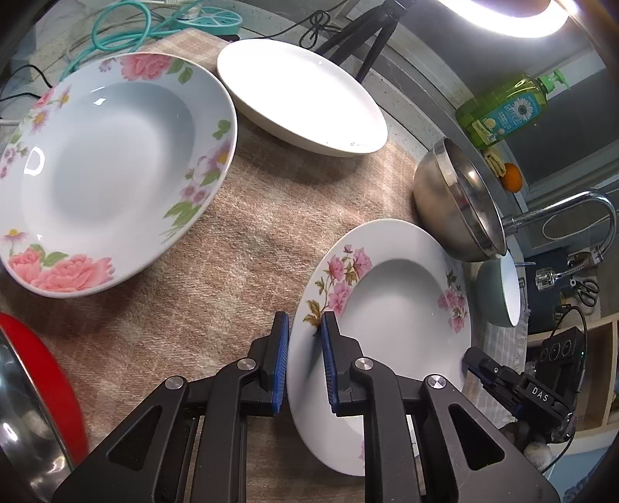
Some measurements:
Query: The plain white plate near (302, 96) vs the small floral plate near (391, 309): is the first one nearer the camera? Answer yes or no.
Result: No
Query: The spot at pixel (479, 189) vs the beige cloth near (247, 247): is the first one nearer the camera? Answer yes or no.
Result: No
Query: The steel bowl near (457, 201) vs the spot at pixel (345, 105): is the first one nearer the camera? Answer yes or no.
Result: Yes
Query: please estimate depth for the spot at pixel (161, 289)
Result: 11 centimeters
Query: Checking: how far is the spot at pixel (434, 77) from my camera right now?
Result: 34 centimeters
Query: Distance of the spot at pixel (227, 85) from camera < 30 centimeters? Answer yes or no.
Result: Yes
